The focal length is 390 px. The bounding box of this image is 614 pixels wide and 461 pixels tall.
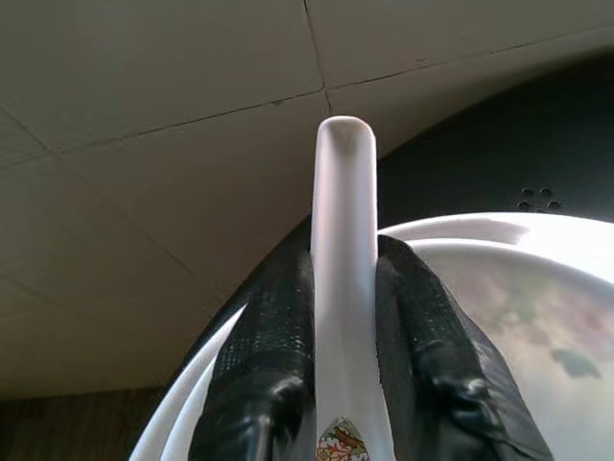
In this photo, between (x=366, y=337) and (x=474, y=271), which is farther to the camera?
(x=474, y=271)

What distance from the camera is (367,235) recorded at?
9.9cm

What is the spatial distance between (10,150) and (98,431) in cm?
85.4

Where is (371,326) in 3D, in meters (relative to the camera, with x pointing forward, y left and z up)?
(0.092, -0.015, -0.023)

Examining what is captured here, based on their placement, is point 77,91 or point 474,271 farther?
point 77,91

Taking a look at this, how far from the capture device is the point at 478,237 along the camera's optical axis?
14.2 cm

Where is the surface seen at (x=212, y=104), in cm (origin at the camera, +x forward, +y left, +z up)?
(22.2, 5.4, 7.0)

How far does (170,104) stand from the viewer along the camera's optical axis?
22.1 centimetres

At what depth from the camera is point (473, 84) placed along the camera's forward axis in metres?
0.22

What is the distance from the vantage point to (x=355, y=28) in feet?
0.61

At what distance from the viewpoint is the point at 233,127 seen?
23.8 cm

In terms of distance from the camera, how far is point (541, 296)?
0.13 meters

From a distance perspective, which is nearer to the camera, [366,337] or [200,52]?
[366,337]

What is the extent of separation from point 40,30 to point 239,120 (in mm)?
102

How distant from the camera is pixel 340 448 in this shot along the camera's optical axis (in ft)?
0.30

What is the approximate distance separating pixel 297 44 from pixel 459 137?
10.5 cm

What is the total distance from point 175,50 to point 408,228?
143 millimetres

